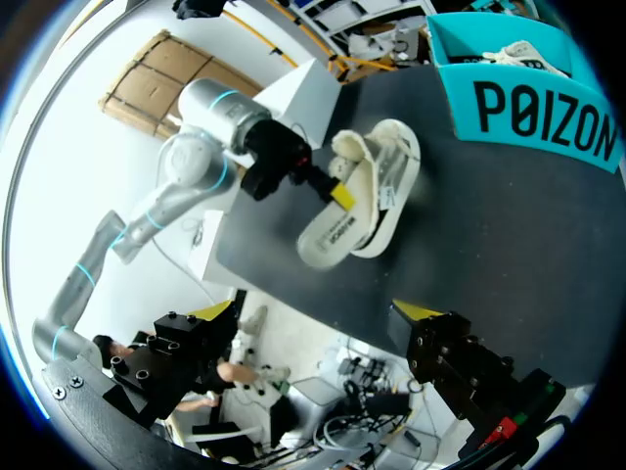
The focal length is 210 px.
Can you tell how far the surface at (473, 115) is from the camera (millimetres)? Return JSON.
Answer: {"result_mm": 205}
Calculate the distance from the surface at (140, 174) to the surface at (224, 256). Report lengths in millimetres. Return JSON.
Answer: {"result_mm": 1058}
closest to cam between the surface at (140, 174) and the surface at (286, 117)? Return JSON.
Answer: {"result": "surface at (286, 117)"}
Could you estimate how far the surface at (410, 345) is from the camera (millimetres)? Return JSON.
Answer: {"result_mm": 76}
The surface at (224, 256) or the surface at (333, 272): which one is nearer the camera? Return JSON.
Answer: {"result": "surface at (333, 272)"}
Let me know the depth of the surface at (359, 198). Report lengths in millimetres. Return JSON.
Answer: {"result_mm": 294}
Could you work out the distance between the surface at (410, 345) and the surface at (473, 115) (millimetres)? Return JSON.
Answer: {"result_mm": 331}
